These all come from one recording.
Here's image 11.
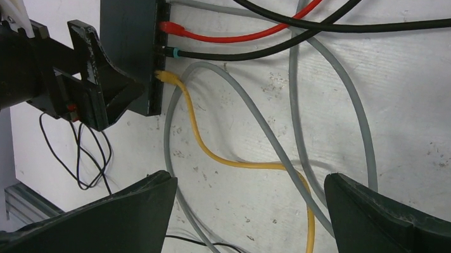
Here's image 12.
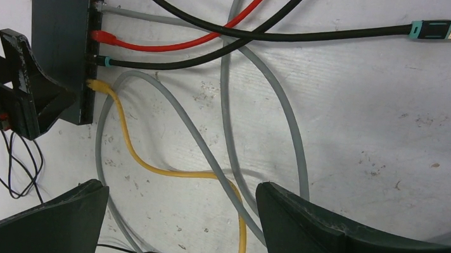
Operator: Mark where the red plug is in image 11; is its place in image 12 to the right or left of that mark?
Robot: left
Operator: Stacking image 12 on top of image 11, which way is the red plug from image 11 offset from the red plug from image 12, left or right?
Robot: right
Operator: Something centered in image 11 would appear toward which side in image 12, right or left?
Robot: left
